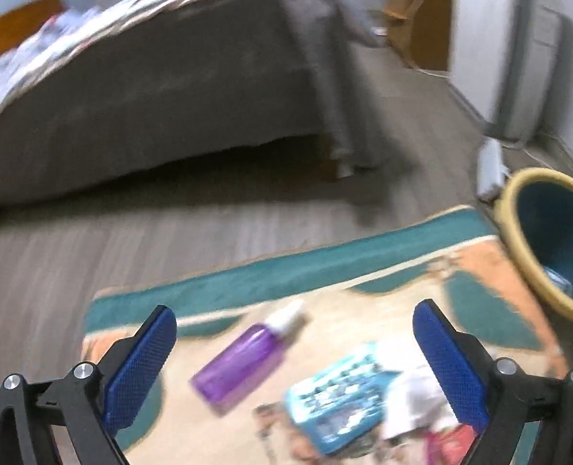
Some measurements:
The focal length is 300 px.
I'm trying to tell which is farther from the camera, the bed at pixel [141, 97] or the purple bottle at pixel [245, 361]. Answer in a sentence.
Between the bed at pixel [141, 97] and the purple bottle at pixel [245, 361], the one lying at greater depth is the bed.

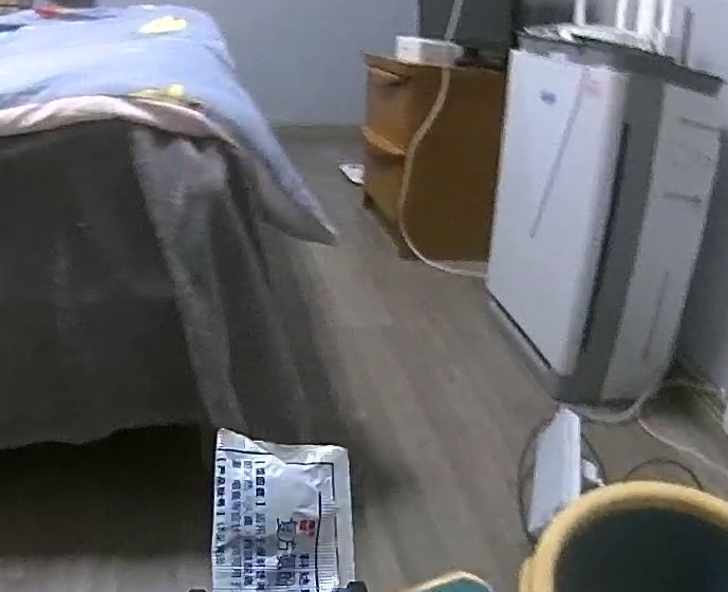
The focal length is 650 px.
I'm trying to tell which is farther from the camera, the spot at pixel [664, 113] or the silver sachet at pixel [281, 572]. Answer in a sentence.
Between the spot at pixel [664, 113] and the silver sachet at pixel [281, 572], the one lying at greater depth is the spot at pixel [664, 113].

